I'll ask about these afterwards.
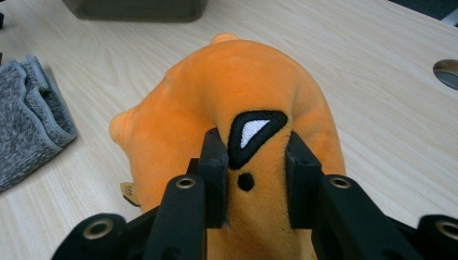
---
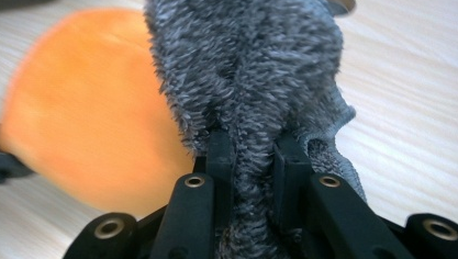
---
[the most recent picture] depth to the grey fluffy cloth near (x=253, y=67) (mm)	84
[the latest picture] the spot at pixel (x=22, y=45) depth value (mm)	248
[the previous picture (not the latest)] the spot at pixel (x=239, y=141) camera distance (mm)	83
